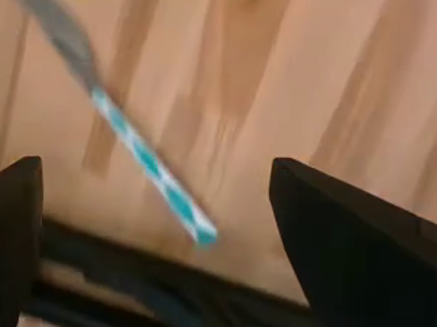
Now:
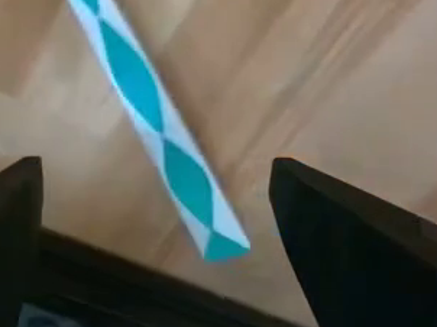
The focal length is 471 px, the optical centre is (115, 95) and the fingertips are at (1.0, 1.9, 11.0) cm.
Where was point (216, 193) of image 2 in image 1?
[196, 208]
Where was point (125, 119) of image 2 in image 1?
[149, 180]
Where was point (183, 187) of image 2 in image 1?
[180, 207]
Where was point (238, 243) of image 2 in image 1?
[210, 233]
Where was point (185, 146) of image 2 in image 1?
[176, 188]
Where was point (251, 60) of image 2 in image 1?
[193, 150]
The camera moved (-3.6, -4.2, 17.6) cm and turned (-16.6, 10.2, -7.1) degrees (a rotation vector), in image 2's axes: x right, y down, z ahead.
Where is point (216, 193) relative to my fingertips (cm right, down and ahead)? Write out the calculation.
Same point in image 1: (196, 208)
Lens distortion: small
Without the rotation = (196, 208) rotated by (16.6, -10.2, 7.1) degrees = (104, 72)
Shift in y = 72 - 193 = -121 px
Pixels from centre = 72 - 95 = -23 px
Depth = (focal length * move down - pixels from centre * move ahead) / shift = (471 * (-4.2) - (-23) * 17.6) / (-121) = (-1978.2 - (-404.8)) / (-121) = -1573.4 / (-121) = 13.0 cm
Right of the camera = (x - centre x) * depth / focal length = (216 - 115) * 13.0 / 471 = 2.8 cm
Down from the camera = (y - centre y) * depth / focal length = (193 - 95) * 13.0 / 471 = 2.7 cm
From the fingertips = (right, down, depth) - fingertips = (2.8, 2.7, 13.0) - (1.0, 1.9, 11.0) = (1.8, 0.8, 2.0) cm
Would the fingertips close on that exact spot? no
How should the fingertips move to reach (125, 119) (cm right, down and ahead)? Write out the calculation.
Same point in image 1: (149, 180)
Lens distortion: small
Without the rotation = (149, 180) rotated by (16.6, -10.2, 7.1) degrees = (62, 41)
Shift in y = 41 - 119 = -78 px
Pixels from centre = 41 - 95 = -54 px
Depth = (focal length * move down - pixels from centre * move ahead) / shift = (471 * (-4.2) - (-54) * 17.6) / (-78) = (-1978.2 - (-950.4)) / (-78) = -1027.8 / (-78) = 13.2 cm
Right of the camera = (x - centre x) * depth / focal length = (125 - 115) * 13.2 / 471 = 0.3 cm
Down from the camera = (y - centre y) * depth / focal length = (119 - 95) * 13.2 / 471 = 0.7 cm
From the fingertips = (right, down, depth) - fingertips = (0.3, 0.7, 13.2) - (1.0, 1.9, 11.0) = (-0.7, -1.2, 2.2) cm
Would the fingertips close on that exact spot? no
